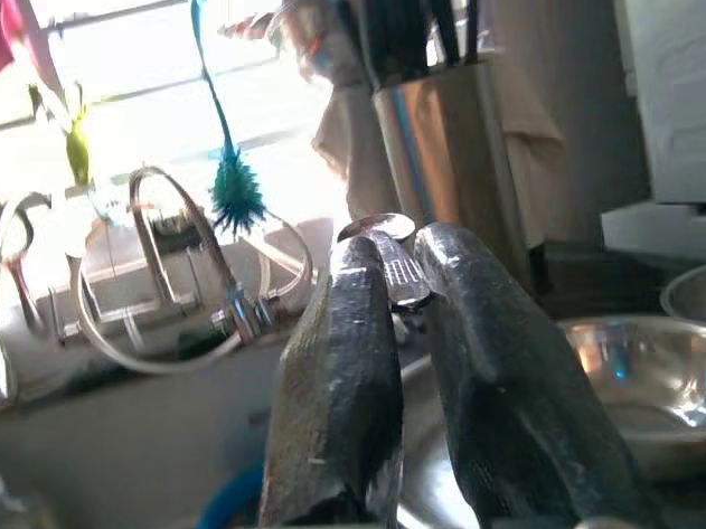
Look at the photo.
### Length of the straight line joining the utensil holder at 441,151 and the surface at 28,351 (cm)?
59.9 cm

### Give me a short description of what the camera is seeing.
The view shows a kitchen sink area in front of a bright window, with curved metal faucet parts on the left and a brush hanging above them. Two dark gripper fingers reach in from the bottom, with a shiny metal utensil at their tips. Behind and beside them are a metallic holder full of dark-handled items and some shiny metal bowls.

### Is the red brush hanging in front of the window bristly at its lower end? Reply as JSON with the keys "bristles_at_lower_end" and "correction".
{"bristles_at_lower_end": true, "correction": "The hanging brush is teal, not red."}

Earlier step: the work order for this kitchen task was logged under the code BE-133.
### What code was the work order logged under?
It was BE-133.

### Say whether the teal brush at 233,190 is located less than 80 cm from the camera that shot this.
yep

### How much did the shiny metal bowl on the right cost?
I can't tell the bowl's price from the photo.

